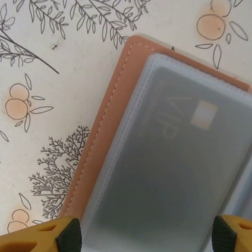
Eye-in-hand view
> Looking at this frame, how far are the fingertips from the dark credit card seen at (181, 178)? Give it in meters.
0.026 m
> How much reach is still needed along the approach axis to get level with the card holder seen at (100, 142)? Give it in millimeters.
28 mm
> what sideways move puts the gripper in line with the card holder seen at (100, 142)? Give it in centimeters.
2.2 cm left
